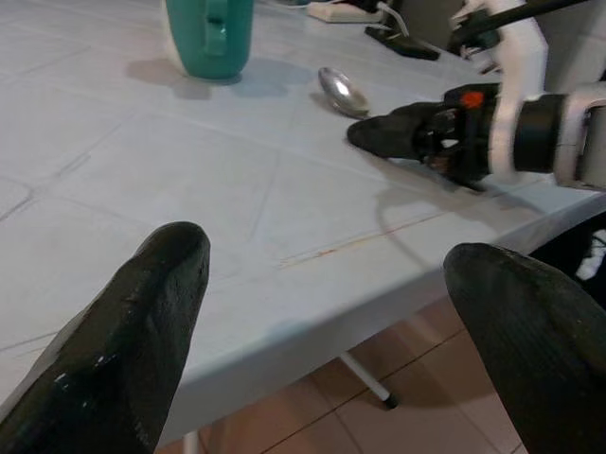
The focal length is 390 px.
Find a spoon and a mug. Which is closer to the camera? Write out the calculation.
Spoon: at (344, 92), depth ≈ 34.6 cm
Mug: at (209, 38), depth ≈ 30.3 cm
Compare the depths: 30.3 < 34.6
Answer: mug
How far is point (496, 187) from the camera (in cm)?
27.9
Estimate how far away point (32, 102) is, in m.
0.263
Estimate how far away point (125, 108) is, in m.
0.279
